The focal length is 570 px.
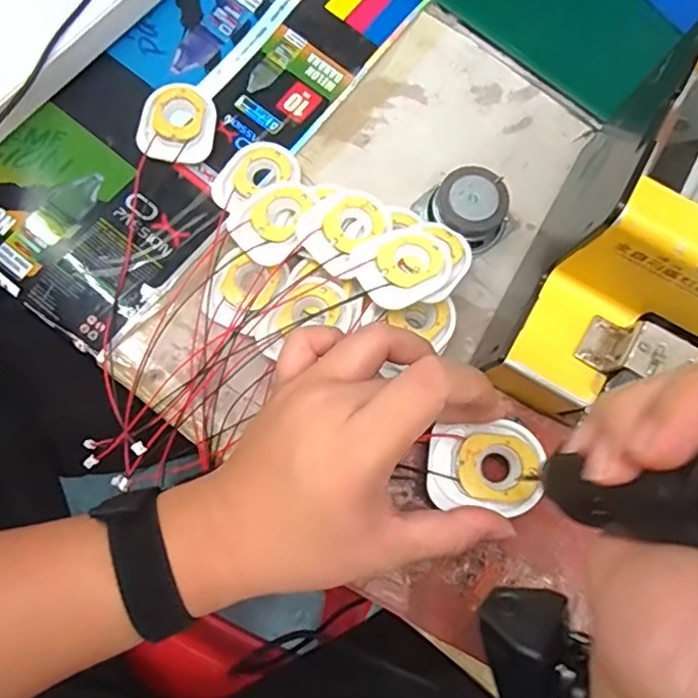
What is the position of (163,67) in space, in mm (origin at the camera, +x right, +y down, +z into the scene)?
(-130, -198, 396)

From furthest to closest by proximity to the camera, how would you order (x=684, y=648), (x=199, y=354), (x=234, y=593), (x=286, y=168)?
(x=286, y=168) > (x=199, y=354) > (x=234, y=593) > (x=684, y=648)

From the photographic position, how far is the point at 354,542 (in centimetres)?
25.4

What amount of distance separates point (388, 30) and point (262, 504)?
342 mm

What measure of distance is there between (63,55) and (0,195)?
0.332 ft

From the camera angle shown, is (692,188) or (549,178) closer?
(692,188)

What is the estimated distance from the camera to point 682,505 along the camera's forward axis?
0.16 m

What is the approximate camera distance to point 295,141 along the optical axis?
0.40 meters

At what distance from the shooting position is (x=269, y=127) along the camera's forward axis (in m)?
0.40

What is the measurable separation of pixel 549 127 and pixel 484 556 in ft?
0.95

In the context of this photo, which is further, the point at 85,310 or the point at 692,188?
the point at 85,310

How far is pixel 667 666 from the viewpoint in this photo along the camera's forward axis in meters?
0.14

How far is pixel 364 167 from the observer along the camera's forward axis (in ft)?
1.30

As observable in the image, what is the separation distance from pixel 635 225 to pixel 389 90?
0.755 ft

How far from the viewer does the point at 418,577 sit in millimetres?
300

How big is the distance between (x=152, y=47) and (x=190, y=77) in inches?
1.46

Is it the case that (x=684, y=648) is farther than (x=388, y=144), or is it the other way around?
(x=388, y=144)

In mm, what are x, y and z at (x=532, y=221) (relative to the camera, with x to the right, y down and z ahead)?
(124, -86, 394)

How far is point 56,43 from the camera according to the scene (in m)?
0.36

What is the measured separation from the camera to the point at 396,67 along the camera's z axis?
1.327 feet

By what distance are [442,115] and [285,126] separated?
4.37 inches

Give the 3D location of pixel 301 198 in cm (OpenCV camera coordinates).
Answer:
(-3.0, -9.5, 36.0)

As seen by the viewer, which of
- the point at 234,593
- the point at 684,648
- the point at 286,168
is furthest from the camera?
the point at 286,168
